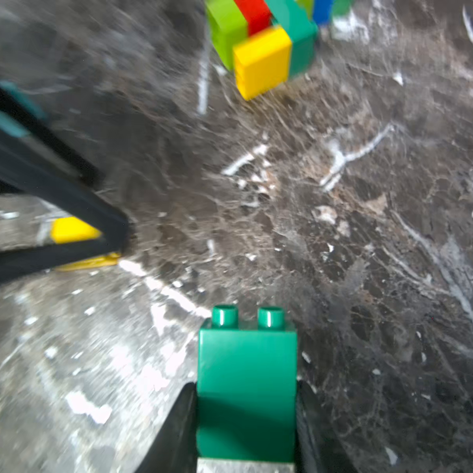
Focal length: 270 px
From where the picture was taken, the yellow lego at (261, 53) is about 18.4 cm away.
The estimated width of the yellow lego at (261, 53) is 4.3 cm.
